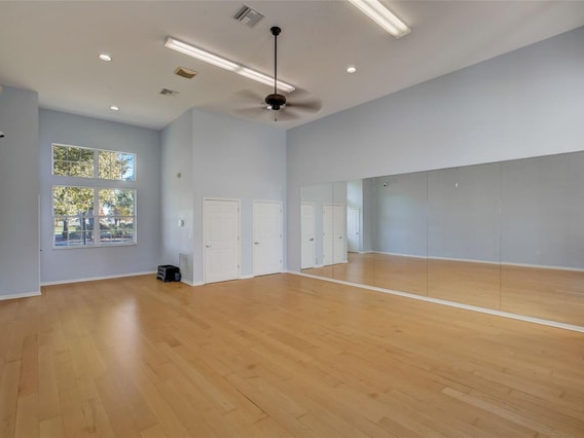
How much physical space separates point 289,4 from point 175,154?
17.2ft

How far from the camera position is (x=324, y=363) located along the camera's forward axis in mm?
3030

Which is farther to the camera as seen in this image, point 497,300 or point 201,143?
point 201,143

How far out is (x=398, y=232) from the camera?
6.35 meters

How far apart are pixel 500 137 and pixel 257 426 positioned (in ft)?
16.7

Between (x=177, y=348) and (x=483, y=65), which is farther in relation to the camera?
(x=483, y=65)

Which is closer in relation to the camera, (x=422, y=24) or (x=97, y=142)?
(x=422, y=24)

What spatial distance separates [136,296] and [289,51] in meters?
5.24

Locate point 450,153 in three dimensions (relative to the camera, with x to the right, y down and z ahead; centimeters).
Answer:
(279, -114, 515)

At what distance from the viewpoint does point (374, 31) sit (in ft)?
12.9

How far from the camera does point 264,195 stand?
26.4 ft

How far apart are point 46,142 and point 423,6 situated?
807 centimetres

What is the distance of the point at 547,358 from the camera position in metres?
3.10

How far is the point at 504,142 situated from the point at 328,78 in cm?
306

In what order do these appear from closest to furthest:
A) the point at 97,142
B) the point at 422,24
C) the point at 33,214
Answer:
the point at 422,24
the point at 33,214
the point at 97,142

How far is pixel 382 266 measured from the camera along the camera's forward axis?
255 inches

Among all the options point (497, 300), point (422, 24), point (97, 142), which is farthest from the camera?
point (97, 142)

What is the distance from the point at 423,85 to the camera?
548 cm

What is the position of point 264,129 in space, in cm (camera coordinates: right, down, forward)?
(-74, -245, 807)

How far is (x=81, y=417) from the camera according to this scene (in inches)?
87.7

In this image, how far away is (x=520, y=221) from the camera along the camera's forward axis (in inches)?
182

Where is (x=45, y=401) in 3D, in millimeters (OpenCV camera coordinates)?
(-2022, 1499, 2450)

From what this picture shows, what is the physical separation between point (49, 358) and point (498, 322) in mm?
5662
